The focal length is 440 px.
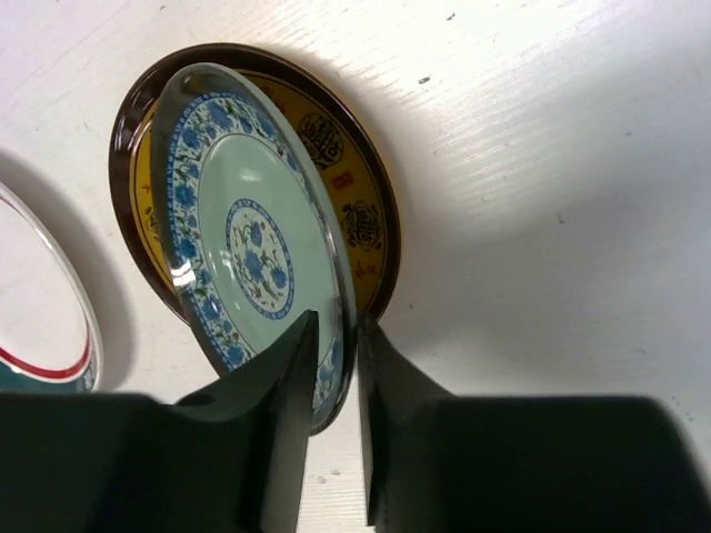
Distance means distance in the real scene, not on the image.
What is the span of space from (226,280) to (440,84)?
0.129 m

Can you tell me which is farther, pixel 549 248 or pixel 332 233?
pixel 549 248

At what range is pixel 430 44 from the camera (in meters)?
0.156

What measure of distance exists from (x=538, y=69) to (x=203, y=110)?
12.4 cm

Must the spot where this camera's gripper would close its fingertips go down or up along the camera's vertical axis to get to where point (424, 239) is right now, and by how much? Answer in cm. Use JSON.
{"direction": "up", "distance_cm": 3.1}

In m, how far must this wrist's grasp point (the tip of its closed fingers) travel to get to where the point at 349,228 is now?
0.056

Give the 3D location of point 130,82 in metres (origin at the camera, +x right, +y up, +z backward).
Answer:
(-0.108, 0.091, -0.206)

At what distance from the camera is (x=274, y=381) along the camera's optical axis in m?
0.085

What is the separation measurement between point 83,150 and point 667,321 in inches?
11.44

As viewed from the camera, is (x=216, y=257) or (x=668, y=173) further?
(x=216, y=257)

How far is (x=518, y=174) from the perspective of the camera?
164 millimetres

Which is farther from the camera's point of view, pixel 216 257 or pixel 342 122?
pixel 216 257

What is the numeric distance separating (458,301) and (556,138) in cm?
7.8

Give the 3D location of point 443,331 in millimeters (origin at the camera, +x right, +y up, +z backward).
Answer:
(41, -27, -205)

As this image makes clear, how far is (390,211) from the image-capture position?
0.178 m

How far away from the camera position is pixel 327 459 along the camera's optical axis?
0.904 feet

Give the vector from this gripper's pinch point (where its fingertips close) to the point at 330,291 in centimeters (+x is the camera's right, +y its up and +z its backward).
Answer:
(-0.3, 1.0, -1.5)

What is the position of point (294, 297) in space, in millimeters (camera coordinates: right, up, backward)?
(-26, -10, -185)

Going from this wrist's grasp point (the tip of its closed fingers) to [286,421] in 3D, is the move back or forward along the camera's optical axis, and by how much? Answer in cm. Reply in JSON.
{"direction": "back", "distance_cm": 7.0}

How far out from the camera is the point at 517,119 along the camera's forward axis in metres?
0.156

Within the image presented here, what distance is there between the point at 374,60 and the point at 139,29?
11.1 centimetres

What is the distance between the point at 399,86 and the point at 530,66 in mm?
47

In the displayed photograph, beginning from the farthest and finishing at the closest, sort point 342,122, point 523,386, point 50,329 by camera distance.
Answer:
point 50,329 > point 523,386 > point 342,122

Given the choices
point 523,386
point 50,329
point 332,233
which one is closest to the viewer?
point 332,233

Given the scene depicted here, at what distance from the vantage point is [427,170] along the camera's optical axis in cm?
17.5

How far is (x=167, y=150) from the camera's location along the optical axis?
0.188 metres

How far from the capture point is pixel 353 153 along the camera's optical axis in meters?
0.175
